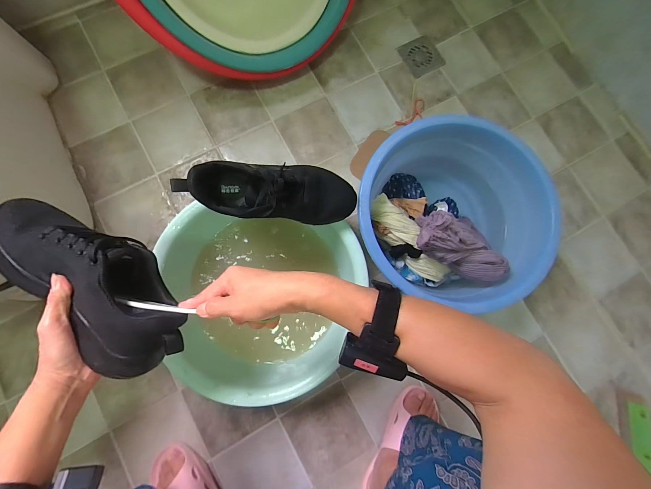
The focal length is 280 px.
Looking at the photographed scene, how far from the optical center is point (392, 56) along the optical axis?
73.8cm

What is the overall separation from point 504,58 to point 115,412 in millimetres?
1269

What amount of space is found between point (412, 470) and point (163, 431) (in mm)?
527

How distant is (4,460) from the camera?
0.255 meters

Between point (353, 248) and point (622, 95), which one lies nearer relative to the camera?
point (353, 248)

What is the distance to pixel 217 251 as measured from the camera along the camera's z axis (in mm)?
586

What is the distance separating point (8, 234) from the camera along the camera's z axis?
329mm

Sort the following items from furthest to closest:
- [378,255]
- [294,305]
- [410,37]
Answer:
[410,37]
[378,255]
[294,305]

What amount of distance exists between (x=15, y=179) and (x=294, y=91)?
1.930ft

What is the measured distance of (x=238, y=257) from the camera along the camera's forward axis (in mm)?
594

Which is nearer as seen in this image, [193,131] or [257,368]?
[257,368]

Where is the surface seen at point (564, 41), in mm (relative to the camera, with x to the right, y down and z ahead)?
(684, -580, 792)

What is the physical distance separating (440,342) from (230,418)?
20.96 inches

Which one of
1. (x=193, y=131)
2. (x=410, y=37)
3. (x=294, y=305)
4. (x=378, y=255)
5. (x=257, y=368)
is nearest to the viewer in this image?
(x=294, y=305)

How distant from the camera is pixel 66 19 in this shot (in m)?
0.693

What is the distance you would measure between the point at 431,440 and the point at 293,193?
425 mm

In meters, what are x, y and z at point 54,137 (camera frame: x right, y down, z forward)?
(-0.613, -0.242, 0.628)

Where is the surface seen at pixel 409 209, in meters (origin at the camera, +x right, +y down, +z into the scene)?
(0.180, -0.075, 0.593)

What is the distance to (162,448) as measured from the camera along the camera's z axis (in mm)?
550

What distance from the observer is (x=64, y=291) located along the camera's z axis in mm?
321

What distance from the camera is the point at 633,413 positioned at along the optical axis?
615mm

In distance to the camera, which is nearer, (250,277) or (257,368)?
(250,277)

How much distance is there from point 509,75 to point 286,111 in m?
0.605
